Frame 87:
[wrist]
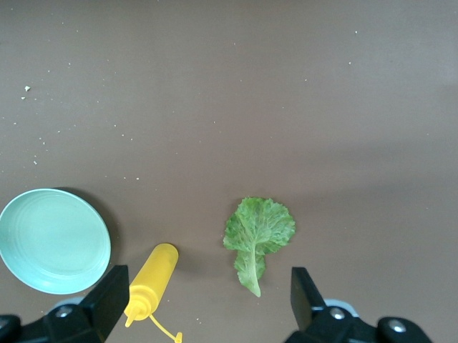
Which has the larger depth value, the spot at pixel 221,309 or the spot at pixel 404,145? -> The spot at pixel 221,309.
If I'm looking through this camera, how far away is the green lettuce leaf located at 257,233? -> 47 cm.
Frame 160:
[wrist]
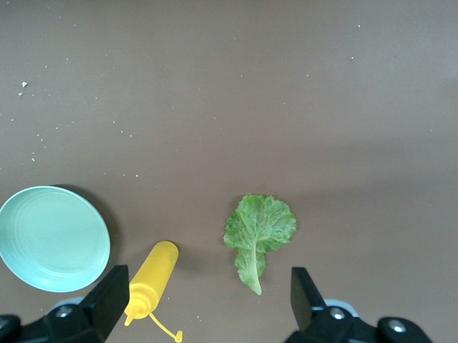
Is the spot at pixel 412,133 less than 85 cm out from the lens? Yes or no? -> Yes.
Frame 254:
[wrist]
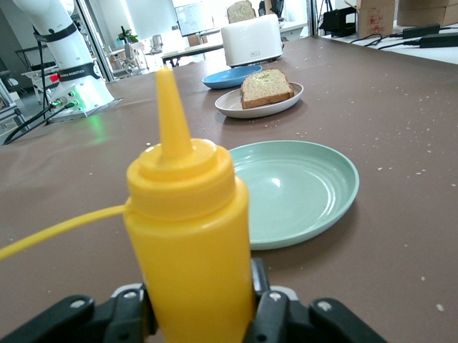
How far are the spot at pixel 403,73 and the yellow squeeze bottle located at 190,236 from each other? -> 72 cm.
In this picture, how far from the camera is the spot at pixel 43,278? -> 28 cm.
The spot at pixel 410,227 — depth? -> 24 cm.
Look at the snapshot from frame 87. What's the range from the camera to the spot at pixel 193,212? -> 48 cm.
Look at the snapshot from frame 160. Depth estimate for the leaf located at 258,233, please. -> 47 cm.
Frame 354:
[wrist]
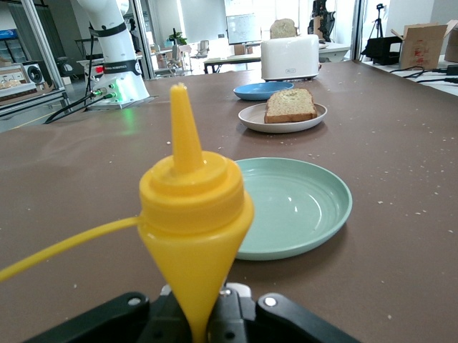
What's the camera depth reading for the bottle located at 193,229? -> 8 cm.
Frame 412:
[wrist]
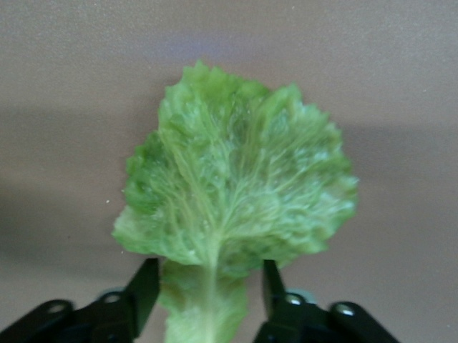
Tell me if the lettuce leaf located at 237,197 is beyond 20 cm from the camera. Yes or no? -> No.
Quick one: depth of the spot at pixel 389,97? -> 14 cm.
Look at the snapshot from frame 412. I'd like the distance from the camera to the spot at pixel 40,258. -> 16 cm.
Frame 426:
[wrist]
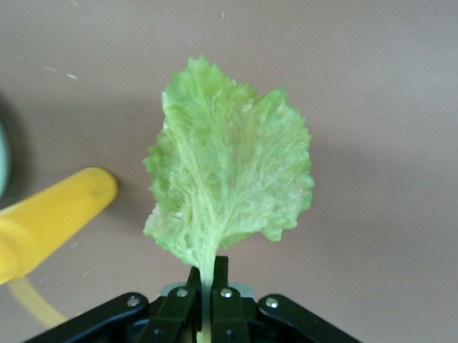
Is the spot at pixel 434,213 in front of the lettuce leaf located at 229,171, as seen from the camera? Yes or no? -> No.
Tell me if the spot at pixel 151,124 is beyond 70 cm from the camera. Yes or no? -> No.
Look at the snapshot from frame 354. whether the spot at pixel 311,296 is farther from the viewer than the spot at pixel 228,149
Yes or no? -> No.
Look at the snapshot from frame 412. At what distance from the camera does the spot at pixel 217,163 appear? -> 12 cm.
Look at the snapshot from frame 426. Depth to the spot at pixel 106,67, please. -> 28 cm.
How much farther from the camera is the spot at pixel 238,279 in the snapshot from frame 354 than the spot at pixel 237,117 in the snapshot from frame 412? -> 12 cm.
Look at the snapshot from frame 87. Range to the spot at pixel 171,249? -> 48 cm.
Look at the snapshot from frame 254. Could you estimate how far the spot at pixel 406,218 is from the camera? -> 25 cm.
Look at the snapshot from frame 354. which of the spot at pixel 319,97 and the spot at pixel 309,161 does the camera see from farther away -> The spot at pixel 319,97.
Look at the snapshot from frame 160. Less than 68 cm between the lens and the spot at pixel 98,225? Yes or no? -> Yes.
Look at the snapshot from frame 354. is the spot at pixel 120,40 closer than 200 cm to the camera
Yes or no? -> Yes.
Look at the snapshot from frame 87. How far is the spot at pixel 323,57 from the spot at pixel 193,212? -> 33 cm.
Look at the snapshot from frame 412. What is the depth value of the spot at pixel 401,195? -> 16 cm.
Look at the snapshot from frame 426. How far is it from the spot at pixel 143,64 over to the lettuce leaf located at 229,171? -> 19 cm.
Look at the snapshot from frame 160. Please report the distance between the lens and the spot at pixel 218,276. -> 51 cm.
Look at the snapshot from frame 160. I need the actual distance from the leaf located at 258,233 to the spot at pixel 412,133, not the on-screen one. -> 30 cm.
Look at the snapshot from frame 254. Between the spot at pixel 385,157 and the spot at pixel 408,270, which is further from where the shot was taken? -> The spot at pixel 385,157.
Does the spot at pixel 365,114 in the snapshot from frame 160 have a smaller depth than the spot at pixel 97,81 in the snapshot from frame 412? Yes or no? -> No.
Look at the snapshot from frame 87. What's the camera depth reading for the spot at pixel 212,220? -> 49 cm.
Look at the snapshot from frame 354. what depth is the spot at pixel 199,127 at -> 67 cm.
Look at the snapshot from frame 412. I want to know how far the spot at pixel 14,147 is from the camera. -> 14 cm.
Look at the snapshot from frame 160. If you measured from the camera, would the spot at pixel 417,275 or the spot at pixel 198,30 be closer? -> The spot at pixel 198,30.
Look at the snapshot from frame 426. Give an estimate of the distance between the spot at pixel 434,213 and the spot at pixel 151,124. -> 33 cm.
